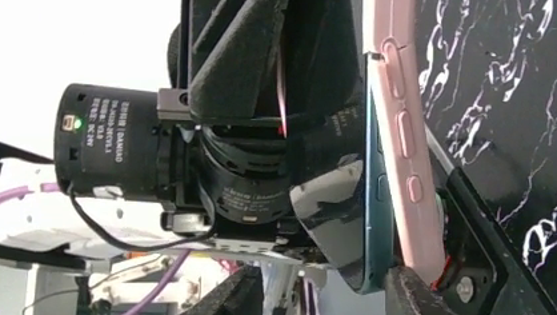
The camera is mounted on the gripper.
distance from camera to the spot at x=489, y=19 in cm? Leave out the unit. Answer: 45.1
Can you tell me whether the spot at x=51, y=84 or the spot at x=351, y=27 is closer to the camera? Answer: spot at x=351, y=27
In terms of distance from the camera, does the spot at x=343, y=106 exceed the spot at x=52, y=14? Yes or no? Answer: no
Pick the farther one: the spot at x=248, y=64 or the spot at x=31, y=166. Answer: spot at x=31, y=166
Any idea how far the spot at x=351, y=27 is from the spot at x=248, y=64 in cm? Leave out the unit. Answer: 3.2
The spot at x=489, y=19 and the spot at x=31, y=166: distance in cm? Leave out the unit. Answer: 36.9
